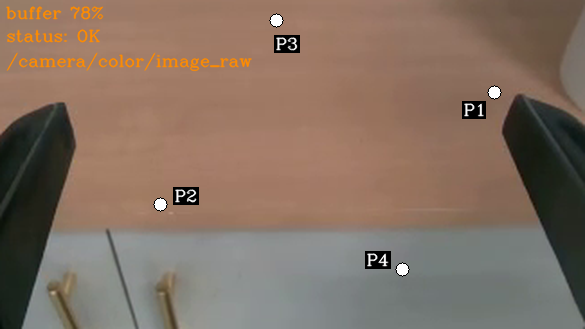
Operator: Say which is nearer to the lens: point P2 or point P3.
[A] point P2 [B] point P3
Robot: A
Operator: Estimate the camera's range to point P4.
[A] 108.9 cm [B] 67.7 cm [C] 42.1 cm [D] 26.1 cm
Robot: C
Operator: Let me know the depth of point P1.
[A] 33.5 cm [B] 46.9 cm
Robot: B
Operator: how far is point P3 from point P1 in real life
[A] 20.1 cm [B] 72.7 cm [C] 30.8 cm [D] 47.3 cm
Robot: A
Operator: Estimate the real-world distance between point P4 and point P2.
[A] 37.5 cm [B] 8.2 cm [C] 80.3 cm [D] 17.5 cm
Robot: D
